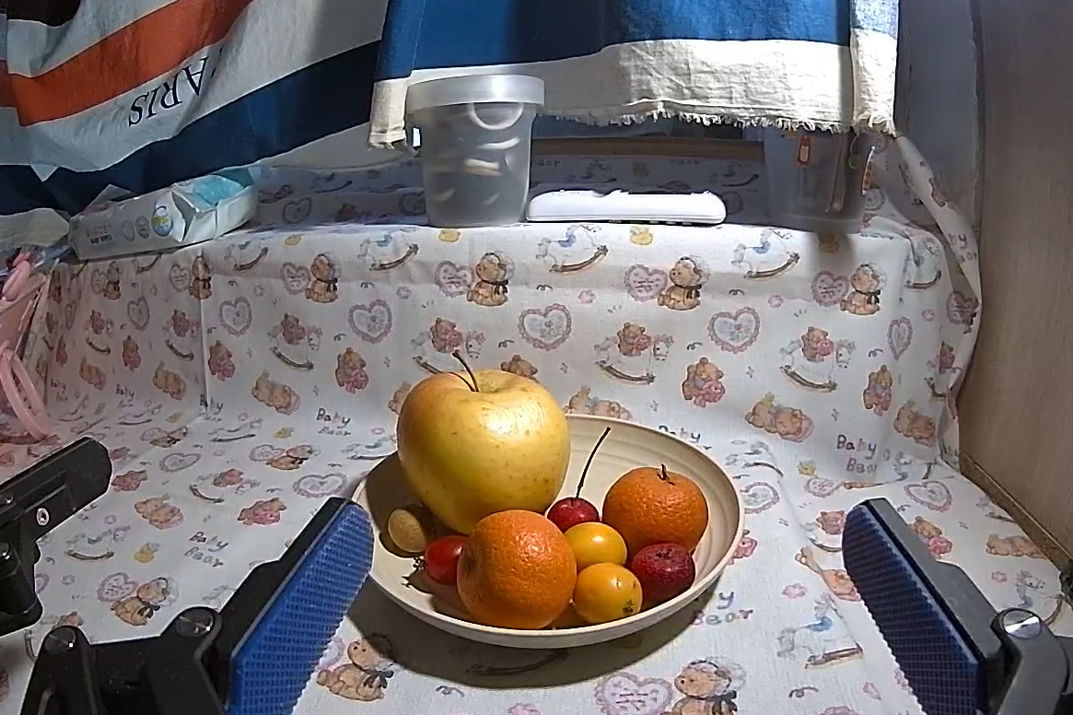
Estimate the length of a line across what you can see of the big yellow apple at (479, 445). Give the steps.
True size ≈ 8.3 cm
Endpoints: (402, 467), (566, 422)
Size in the image = sqrt((566 - 402)^2 + (467 - 422)^2) = 170 px
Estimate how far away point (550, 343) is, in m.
0.392
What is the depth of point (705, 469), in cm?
30.8
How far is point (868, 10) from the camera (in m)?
0.264
